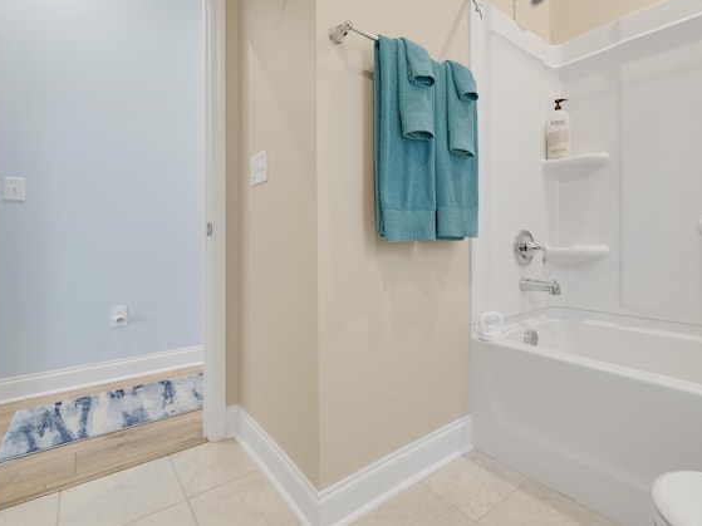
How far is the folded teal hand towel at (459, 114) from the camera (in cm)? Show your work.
Edges: (460, 63), (464, 156)
True size ≈ 34.6 cm
Size in pixels = √((464 − 460)² + (156 − 63)²) = 93 px
Focal length ≈ 360 px
Depth = focal length × true size / size in pixels = 360 × 34.6 / 93 = 133.9 cm
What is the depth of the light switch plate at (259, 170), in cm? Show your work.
Edges: (258, 152), (259, 184)
True size ≈ 12.6 cm
Size in pixels = √((259 − 258)² + (184 − 152)²) = 32 px
Depth = focal length × true size / size in pixels = 360 × 12.6 / 32 = 141.8 cm
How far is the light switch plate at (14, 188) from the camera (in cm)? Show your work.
Edges: (14, 176), (14, 201)
True size ≈ 13.5 cm
Size in pixels = 201 − 176 = 25 px
Depth = focal length × true size / size in pixels = 360 × 13.5 / 25 = 194.4 cm
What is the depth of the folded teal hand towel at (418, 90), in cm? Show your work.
Edges: (414, 42), (418, 140)
True size ≈ 31.5 cm
Size in pixels = √((418 − 414)² + (140 − 42)²) = 98 px
Depth = focal length × true size / size in pixels = 360 × 31.5 / 98 = 115.7 cm
